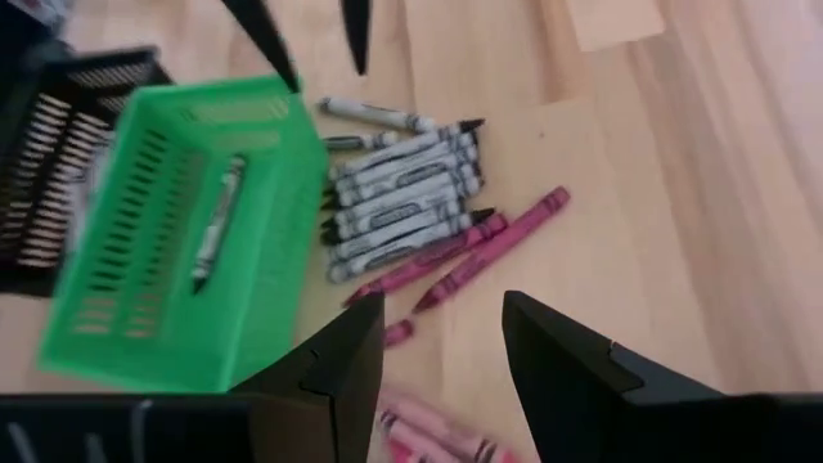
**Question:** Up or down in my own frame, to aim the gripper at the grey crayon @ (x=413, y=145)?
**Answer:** Up.

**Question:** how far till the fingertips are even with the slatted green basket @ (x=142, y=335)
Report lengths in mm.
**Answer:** 105 millimetres.

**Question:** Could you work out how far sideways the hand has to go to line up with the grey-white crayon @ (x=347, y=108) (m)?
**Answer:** 0.046 metres left.

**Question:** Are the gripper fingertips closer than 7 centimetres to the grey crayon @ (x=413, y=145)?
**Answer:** No.

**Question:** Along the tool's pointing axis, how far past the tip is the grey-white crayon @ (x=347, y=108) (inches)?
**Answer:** 6.4 inches.

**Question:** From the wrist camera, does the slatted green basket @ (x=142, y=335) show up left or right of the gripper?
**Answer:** Left.

